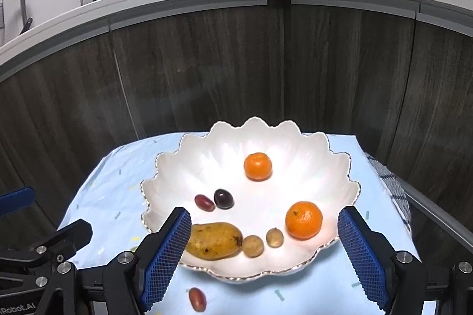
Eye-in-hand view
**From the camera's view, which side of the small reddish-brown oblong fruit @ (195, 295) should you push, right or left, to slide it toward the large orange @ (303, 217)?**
left

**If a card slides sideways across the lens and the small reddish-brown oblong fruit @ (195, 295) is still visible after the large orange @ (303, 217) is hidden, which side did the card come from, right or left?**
right

